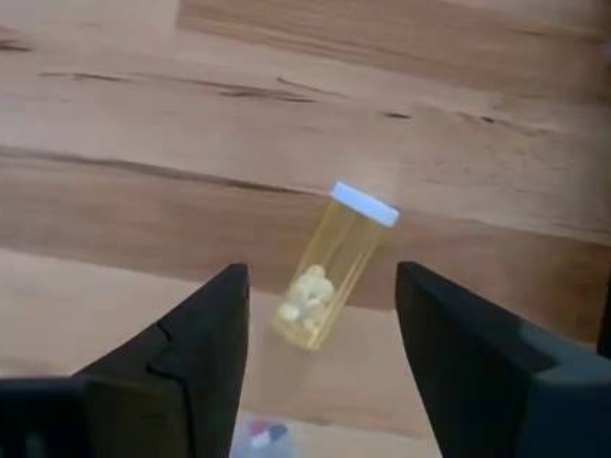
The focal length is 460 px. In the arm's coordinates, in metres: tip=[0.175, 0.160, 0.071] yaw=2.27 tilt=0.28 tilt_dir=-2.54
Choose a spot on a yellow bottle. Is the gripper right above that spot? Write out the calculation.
Yellow bottle: pixel (357, 217)
Spot straight below the gripper: (305, 228)
Offset right in the picture: about 0.022 m
Offset up in the picture: about 0.005 m
Picture right, in the arm's axes = (cos(yaw), sin(yaw)) = (cos(2.27), sin(2.27)) = (-0.644, 0.765)
Picture up, in the arm's axes = (-sin(yaw), cos(yaw)) = (-0.765, -0.644)
Move = offset right * picture right + offset up * picture up = 0.022 * (-0.644, 0.765) + 0.005 * (-0.765, -0.644) = (-0.018, 0.014) m
Goal = tip + move = (0.175, 0.160) + (-0.018, 0.014) = (0.157, 0.174) m
Length of the move = sqrt((-0.018)^2 + 0.014^2) = 0.023 m
Lined up (within 0.02 m)? 0.023 >= 0.02, so no
